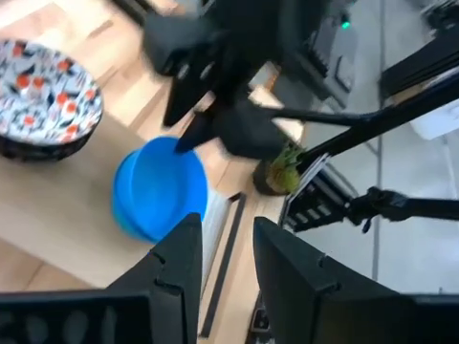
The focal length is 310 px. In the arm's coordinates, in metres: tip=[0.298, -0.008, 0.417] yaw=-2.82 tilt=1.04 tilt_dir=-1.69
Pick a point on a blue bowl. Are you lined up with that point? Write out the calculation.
Blue bowl: at (161, 181)
Going straight down, the gripper lands at: (50, 311)
Gap right in the picture: about 0.084 m
Gap up in the picture: about 0.153 m
Picture right, in the arm's axes = (cos(yaw), sin(yaw)) = (cos(-2.82), sin(-2.82)) = (-0.949, -0.316)
Picture up, in the arm's axes = (-sin(yaw), cos(yaw)) = (0.316, -0.949)
Move = gap right * picture right + gap up * picture up = 0.084 * (-0.949, -0.316) + 0.153 * (0.316, -0.949) = (-0.031, -0.172) m
Goal = tip + move = (0.298, -0.008) + (-0.031, -0.172) = (0.267, -0.180) m
Length of the move = sqrt((-0.031)^2 + (-0.172)^2) = 0.175 m
Lined up (within 0.02 m)? 0.175 >= 0.02, so no
